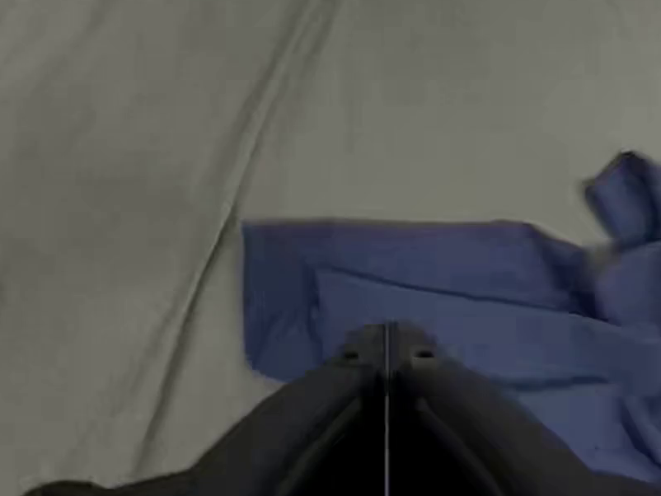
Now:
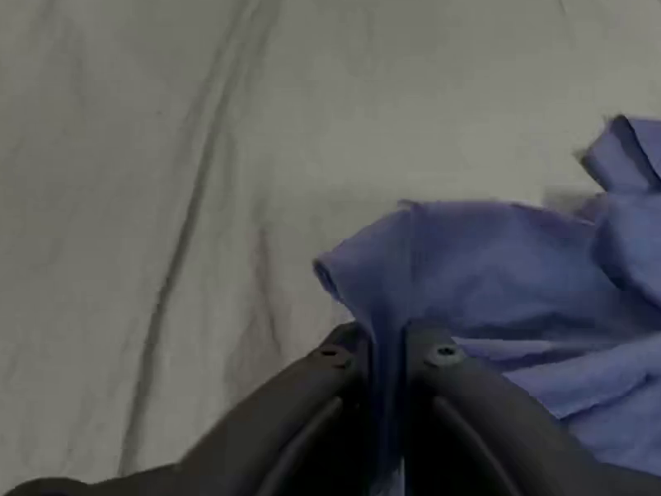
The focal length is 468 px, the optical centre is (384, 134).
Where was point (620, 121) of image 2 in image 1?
[628, 157]
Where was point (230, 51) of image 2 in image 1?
[283, 55]
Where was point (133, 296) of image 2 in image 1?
[179, 273]
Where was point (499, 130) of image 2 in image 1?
[520, 158]
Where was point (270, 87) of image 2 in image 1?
[318, 95]
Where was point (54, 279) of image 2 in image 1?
[108, 251]
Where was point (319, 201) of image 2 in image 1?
[351, 207]
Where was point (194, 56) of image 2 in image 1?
[250, 56]
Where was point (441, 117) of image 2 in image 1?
[468, 140]
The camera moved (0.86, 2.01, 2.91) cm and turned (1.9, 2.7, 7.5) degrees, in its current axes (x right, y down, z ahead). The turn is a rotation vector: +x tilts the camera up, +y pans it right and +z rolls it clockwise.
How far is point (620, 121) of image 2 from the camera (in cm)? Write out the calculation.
Same point in image 1: (628, 157)
Lens distortion: too large to triangulate
Depth by eye ≈ 35.6 cm
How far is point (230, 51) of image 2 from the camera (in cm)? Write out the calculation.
Same point in image 1: (283, 55)
Lens distortion: too large to triangulate
Depth by eye ≈ 29.8 cm
